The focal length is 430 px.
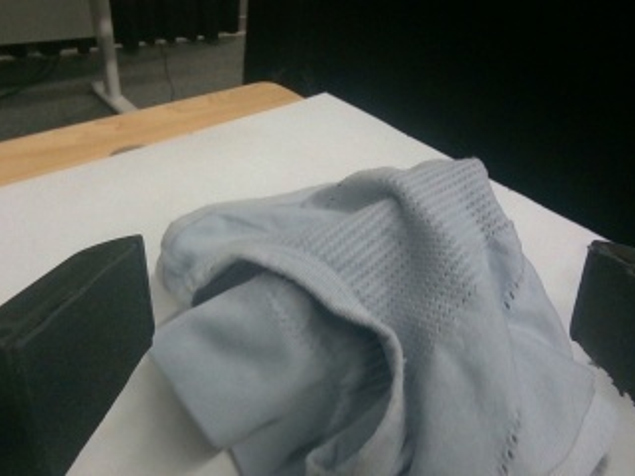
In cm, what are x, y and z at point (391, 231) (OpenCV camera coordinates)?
(3.3, -0.3, 18.9)

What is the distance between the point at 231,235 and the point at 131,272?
134 millimetres

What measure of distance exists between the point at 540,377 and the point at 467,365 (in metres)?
0.032

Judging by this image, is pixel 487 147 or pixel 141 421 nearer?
pixel 141 421

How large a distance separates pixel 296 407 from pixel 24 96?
1859mm

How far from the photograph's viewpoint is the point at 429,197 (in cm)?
18.5

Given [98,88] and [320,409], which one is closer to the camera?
[320,409]

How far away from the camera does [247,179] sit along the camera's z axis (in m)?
0.369

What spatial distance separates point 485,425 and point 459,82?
2.705 ft

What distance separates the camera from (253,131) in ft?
1.423

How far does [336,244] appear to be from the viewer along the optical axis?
0.185 meters

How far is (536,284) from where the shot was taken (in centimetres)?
18.2

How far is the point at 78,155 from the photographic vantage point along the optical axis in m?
0.384

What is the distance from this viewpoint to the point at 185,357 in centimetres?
17.7

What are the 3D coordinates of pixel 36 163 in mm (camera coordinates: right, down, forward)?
(-239, -64, 366)

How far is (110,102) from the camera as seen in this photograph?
159.2 cm

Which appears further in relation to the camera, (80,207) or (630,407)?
(80,207)

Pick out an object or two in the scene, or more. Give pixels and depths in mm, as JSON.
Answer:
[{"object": "cloth", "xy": [397, 298], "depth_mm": 180}]
